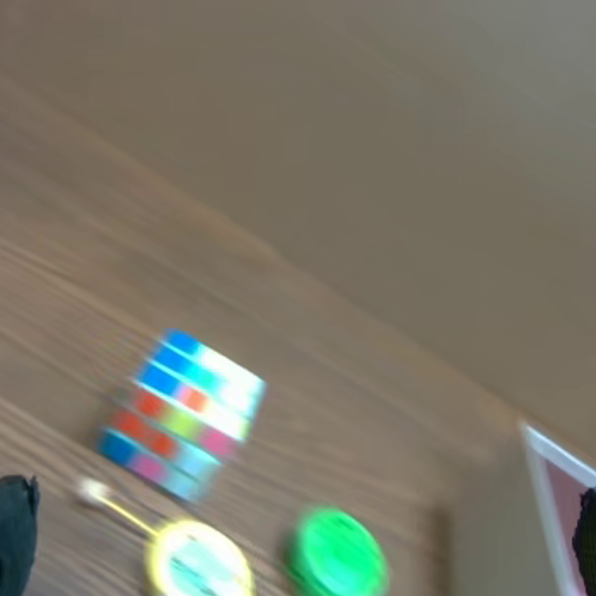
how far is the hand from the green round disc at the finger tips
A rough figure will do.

~23 centimetres

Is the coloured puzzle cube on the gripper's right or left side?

left

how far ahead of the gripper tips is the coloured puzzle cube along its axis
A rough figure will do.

~15 centimetres

